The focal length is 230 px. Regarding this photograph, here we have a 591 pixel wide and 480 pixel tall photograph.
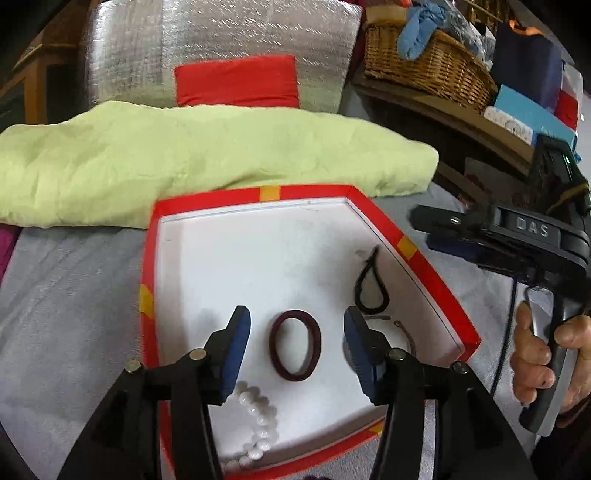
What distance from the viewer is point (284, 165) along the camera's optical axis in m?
0.286

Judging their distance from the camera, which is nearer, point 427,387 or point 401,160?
point 427,387

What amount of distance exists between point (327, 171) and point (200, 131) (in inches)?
7.23

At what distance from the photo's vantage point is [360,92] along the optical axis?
72.9 cm

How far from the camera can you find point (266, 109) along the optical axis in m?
0.321

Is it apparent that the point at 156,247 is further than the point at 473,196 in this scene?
No

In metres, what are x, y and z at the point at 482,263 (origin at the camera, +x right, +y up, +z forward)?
(0.164, -0.009, 0.148)

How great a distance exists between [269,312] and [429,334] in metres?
0.155

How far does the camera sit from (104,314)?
0.485ft

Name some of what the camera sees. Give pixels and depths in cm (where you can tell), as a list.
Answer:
- maroon band [295, 345]
- wicker basket [428, 70]
- red-rimmed tray [432, 275]: 20.8 cm
- wooden shelf [443, 110]: 42.6 cm

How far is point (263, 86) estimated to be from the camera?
572 mm

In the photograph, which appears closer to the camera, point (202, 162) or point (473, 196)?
point (202, 162)

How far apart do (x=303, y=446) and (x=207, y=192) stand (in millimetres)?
256

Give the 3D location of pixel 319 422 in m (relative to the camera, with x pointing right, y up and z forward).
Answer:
(0.017, -0.117, 0.124)

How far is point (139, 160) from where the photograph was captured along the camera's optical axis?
0.183 m

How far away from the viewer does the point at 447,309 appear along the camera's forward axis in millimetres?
190

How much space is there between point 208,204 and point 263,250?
3.52 inches

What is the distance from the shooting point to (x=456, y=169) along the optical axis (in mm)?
676
